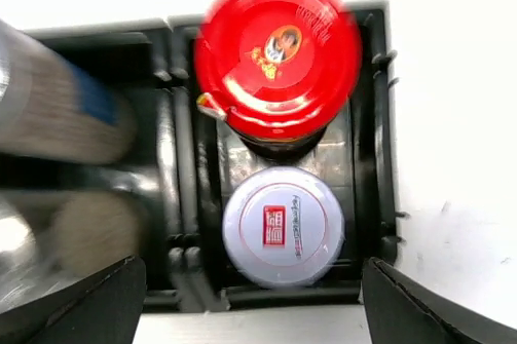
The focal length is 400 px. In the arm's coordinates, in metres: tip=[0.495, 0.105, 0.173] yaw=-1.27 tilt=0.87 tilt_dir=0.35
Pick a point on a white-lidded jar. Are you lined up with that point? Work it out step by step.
White-lidded jar: pixel (283, 221)
Where the gripper would land if it went straight down: (266, 250)
Offset right in the image ≈ 0.009 m
Offset up in the image ≈ 0.015 m
Image right, in the arm's axes = (cos(yaw), sin(yaw)) = (cos(-1.27), sin(-1.27)) = (0.296, -0.955)
Image up, in the arm's axes = (-sin(yaw), cos(yaw)) = (0.955, 0.296)
Move = offset right × image right + offset up × image up = 0.009 × (0.296, -0.955) + 0.015 × (0.955, 0.296) = (0.017, -0.004) m
Target = tip + move = (0.495, 0.105) + (0.017, -0.004) = (0.512, 0.101) m
Length of the move = √(0.017² + (-0.004)²) = 0.017 m
Lined up (within 0.02 m)? 0.017 < 0.02, so yes
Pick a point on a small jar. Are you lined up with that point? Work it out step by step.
Small jar: pixel (278, 48)
Where the gripper would land if it went straight down: (266, 250)
Offset right in the image ≈ 0.008 m
Offset up in the image ≈ 0.087 m
Image right, in the arm's axes = (cos(yaw), sin(yaw)) = (cos(-1.27), sin(-1.27)) = (0.296, -0.955)
Image up, in the arm's axes = (-sin(yaw), cos(yaw)) = (0.955, 0.296)
Move = offset right × image right + offset up × image up = 0.008 × (0.296, -0.955) + 0.087 × (0.955, 0.296) = (0.085, 0.018) m
Target = tip + move = (0.495, 0.105) + (0.085, 0.018) = (0.580, 0.123) m
Length of the move = √(0.085² + 0.018²) = 0.087 m
Lined up (within 0.02 m)? 0.087 ≥ 0.02, so no
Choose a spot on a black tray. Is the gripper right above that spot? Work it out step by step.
Black tray: pixel (182, 158)
Where the gripper would land if it went straight down: (266, 250)
Offset right in the image ≈ -0.049 m
Offset up in the image ≈ 0.051 m
Image right, in the arm's axes = (cos(yaw), sin(yaw)) = (cos(-1.27), sin(-1.27)) = (0.296, -0.955)
Image up, in the arm's axes = (-sin(yaw), cos(yaw)) = (0.955, 0.296)
Move = offset right × image right + offset up × image up = -0.049 × (0.296, -0.955) + 0.051 × (0.955, 0.296) = (0.034, 0.062) m
Target = tip + move = (0.495, 0.105) + (0.034, 0.062) = (0.529, 0.167) m
Length of the move = √(0.034² + 0.062²) = 0.071 m
Lined up (within 0.02 m)? 0.071 ≥ 0.02, so no
